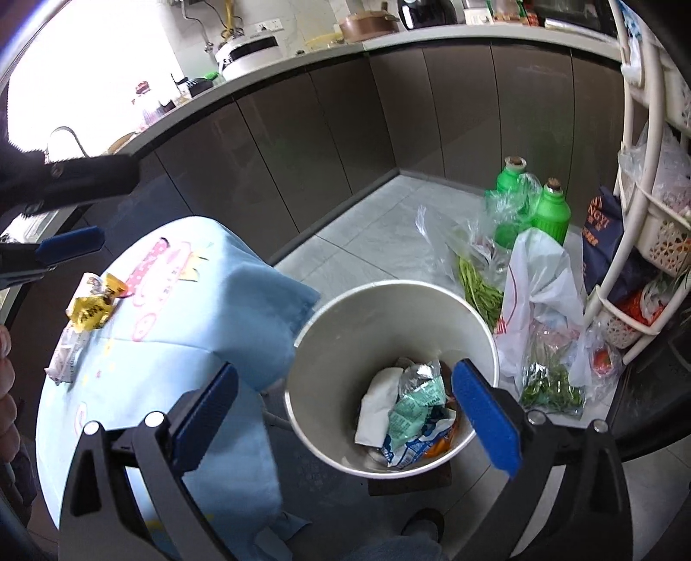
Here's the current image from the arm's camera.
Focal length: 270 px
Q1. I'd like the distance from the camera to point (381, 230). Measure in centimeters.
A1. 113.1 cm

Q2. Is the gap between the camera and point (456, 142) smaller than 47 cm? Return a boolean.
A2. False

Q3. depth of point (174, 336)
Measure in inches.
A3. 7.1 in

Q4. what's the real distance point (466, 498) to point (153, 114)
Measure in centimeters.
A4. 174.2 cm

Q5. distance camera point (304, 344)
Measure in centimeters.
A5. 27.0 cm

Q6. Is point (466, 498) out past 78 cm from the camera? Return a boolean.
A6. False

